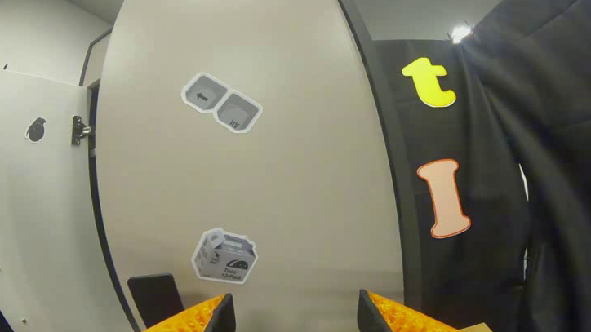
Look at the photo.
The picture puts the point at (77, 113) at a depth of 369 mm.
Comparing the point at (345, 263) and the point at (451, 105), the smaller distance from the camera belongs to the point at (345, 263).
The point at (468, 166) is at a depth of 834 mm.
The scene depth at the point at (325, 307) is 225 mm.
The distance separating the point at (468, 166) and the point at (77, 113) is roughly 1184 mm.
